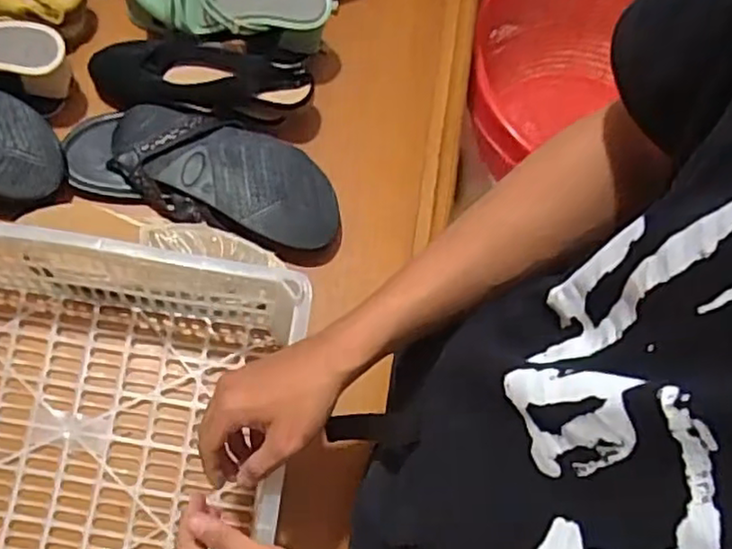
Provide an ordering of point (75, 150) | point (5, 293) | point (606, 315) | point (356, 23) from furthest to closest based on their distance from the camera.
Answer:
point (356, 23) > point (75, 150) > point (5, 293) > point (606, 315)

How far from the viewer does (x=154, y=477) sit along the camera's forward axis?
613 millimetres

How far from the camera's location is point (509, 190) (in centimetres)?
46.7

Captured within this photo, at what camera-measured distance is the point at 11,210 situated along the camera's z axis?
2.247 feet

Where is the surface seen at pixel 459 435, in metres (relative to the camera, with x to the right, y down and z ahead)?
(0.054, 0.099, 0.399)

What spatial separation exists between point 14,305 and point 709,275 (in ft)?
2.06

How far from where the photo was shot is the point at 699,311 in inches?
10.45

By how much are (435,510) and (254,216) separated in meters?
0.39

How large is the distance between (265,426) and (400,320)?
0.411 feet

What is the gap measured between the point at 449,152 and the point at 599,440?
0.56m

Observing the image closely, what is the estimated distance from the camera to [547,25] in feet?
4.01

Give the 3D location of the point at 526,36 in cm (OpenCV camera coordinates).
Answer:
(25.1, -38.1, 122.1)

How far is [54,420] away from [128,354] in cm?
10.2

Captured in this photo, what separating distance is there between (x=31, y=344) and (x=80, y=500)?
6.86 inches

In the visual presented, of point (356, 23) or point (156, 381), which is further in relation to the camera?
point (356, 23)

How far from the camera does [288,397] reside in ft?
1.51

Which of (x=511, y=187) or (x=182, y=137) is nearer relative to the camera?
(x=511, y=187)

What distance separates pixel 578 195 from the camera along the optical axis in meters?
0.46

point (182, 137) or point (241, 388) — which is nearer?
point (241, 388)

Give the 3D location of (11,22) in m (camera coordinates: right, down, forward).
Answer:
(-0.381, -0.268, 0.693)

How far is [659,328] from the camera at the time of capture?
28.7 centimetres

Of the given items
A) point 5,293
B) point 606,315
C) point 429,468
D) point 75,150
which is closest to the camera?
point 606,315

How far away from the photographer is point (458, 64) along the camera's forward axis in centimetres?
84.1
